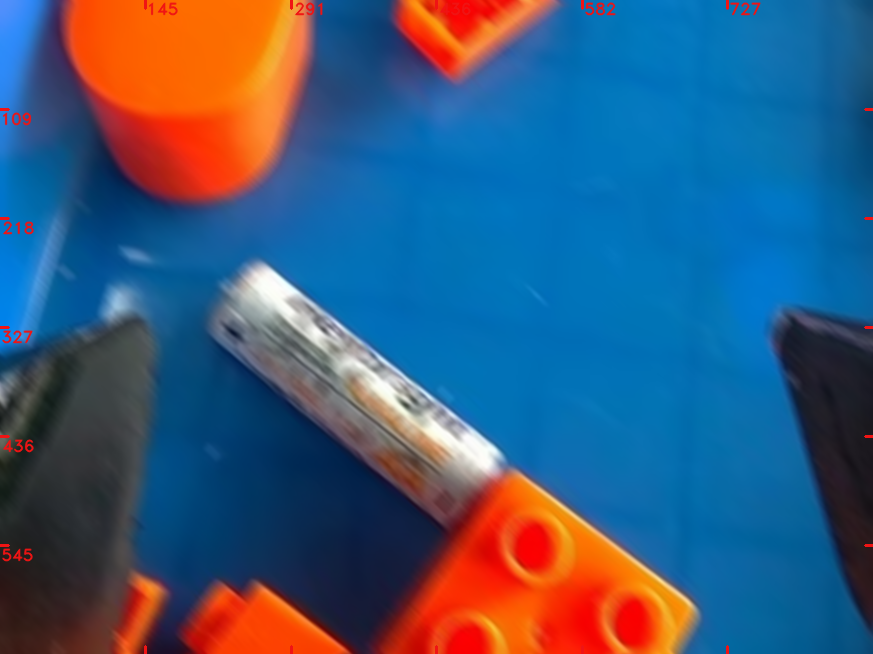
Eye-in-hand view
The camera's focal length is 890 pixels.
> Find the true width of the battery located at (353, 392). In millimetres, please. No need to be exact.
13 millimeters
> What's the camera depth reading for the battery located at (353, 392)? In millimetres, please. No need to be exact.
125 millimeters
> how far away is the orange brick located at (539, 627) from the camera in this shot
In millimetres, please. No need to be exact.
111 millimeters
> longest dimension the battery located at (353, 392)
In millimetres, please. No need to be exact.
46 millimeters
